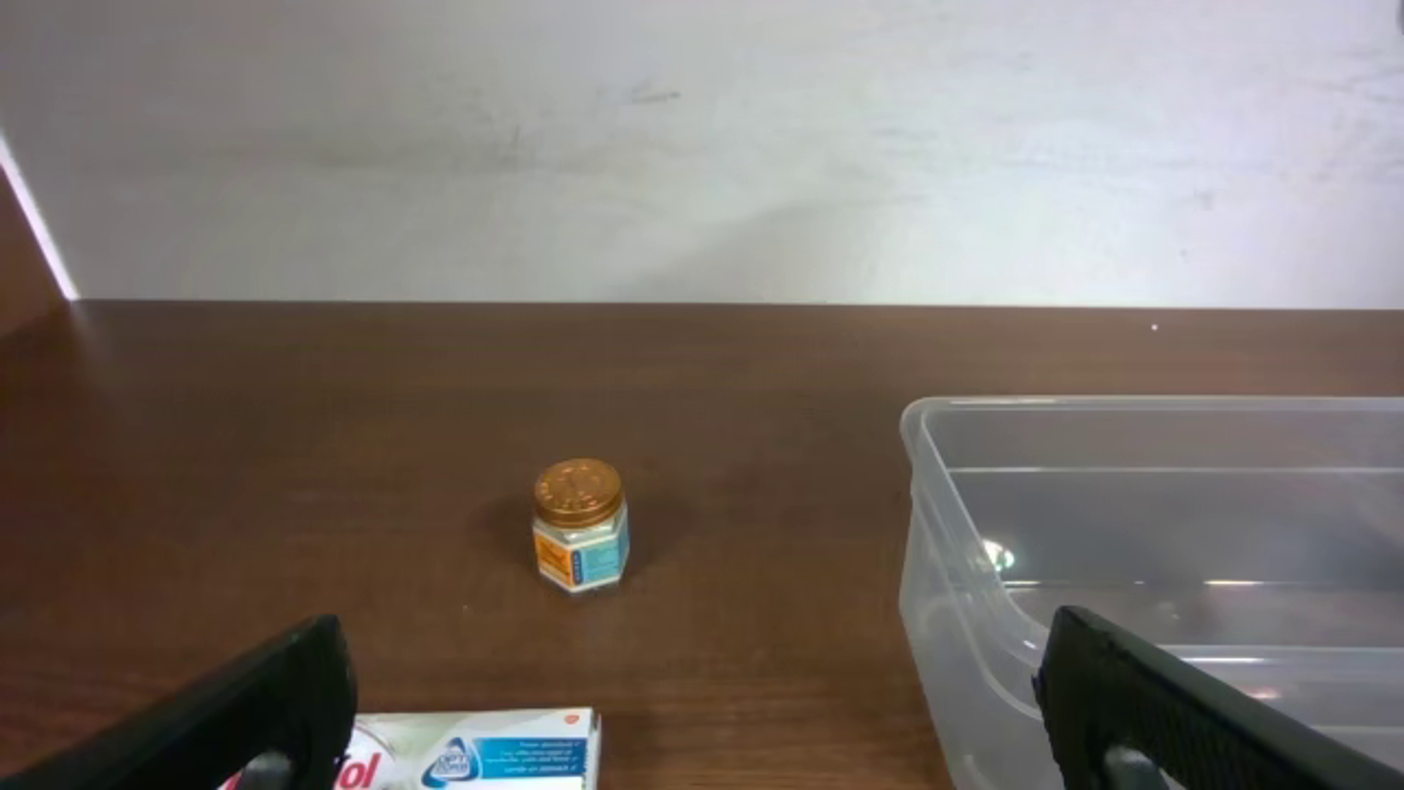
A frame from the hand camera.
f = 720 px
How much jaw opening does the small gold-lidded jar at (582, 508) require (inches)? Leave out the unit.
1.7
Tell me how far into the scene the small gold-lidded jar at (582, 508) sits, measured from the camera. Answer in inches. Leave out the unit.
12.5
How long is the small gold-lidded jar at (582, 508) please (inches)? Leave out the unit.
2.4
